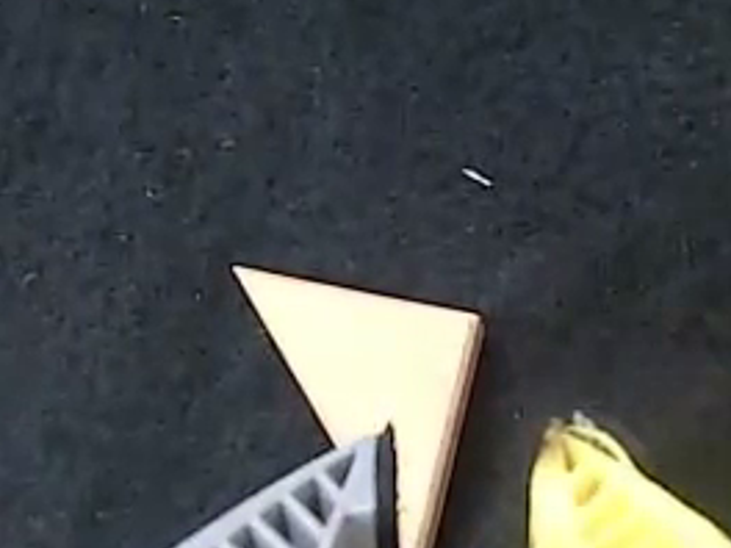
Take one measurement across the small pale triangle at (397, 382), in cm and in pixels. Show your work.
Physical size ~ 2.4 cm
Edge pixels: (323, 426), (484, 333)
Apparent size = sqrt((484 - 323)**2 + (426 - 333)**2) = 186 px
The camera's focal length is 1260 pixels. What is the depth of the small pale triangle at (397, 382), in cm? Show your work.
Depth = focal length * physical size / apparent size = 1260 * 2.4 / 186 = 16.3 cm
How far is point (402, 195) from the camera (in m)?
0.179
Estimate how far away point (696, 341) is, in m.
0.165
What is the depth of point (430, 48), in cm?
18.7
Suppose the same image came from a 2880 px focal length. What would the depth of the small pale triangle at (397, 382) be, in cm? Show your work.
Depth = focal length * physical size / apparent size = 2880 * 2.4 / 186 = 37.2 cm
